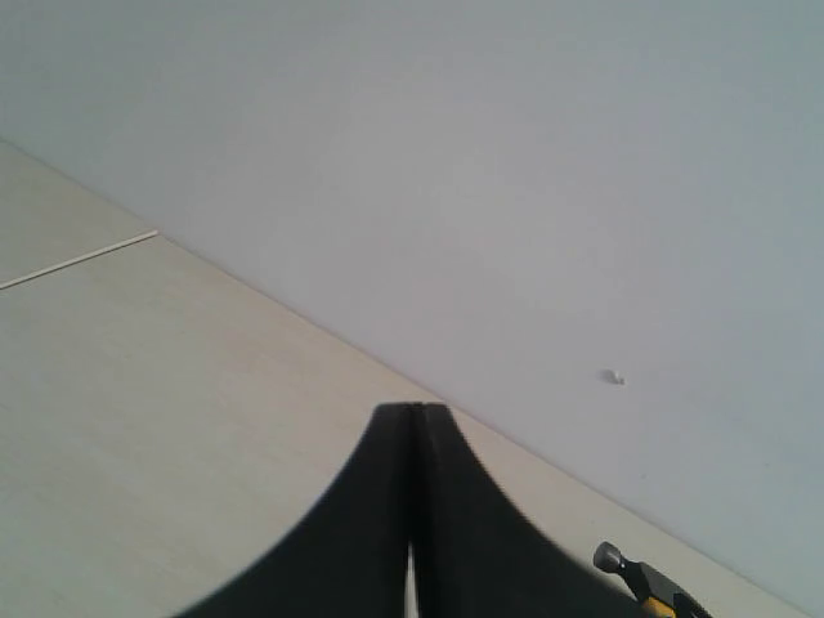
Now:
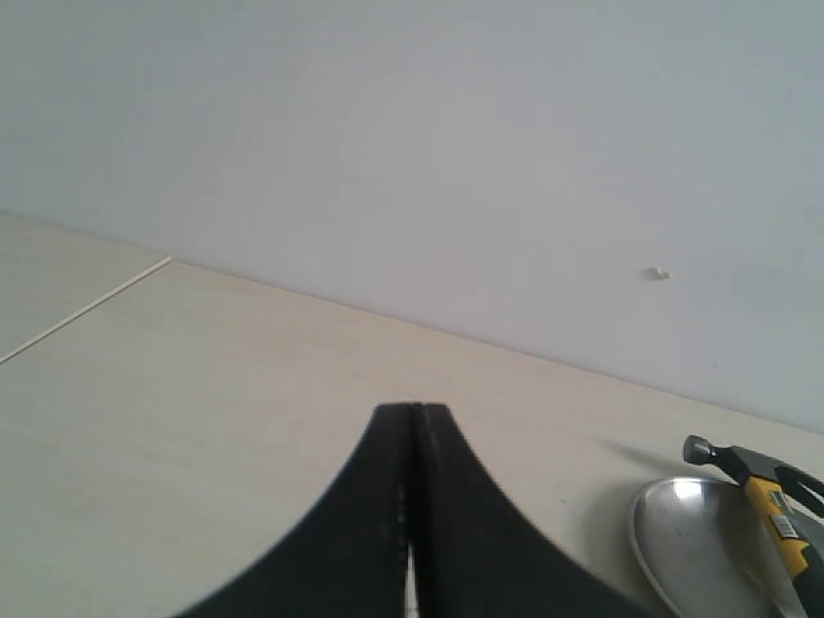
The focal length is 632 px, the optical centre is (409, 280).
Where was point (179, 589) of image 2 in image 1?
[89, 580]
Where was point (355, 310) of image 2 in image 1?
[323, 333]
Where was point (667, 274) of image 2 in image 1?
[622, 381]
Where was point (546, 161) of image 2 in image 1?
[541, 247]
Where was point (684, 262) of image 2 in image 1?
[641, 374]
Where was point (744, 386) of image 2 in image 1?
[665, 504]
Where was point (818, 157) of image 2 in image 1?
[786, 316]
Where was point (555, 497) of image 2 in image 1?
hidden
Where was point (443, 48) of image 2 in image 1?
[476, 117]
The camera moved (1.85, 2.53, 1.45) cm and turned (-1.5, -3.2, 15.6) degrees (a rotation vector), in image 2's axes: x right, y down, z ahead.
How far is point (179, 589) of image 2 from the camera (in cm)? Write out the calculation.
In image 1: (89, 580)
Lens distortion: small
With the camera's turn undone = (89, 580) rotated by (1.5, 3.2, -15.6) degrees = (222, 621)
Parallax in x = 222 - 179 = 43 px
Pixels from centre = 222 - 409 = -187 px
Depth = (focal length * move right - pixels from centre * move ahead) / parallax = (632 * 1.85 - (-187) * 1.45) / 43 = (1169.2 - (-271.15)) / 43 = 1440.35 / 43 = 33.5 cm
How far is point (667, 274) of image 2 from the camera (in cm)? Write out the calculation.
In image 1: (622, 381)
Lens distortion: small
With the camera's turn undone = (622, 381) rotated by (1.5, 3.2, -15.6) degrees = (679, 299)
Parallax in y = 299 - 274 = 25 px
Pixels from centre = 299 - 280 = 19 px
Depth = (focal length * move down - pixels from centre * move ahead) / parallax = (632 * 2.53 - 19 * 1.45) / 25 = (1598.96 - 27.55) / 25 = 1571.41 / 25 = 62.9 cm
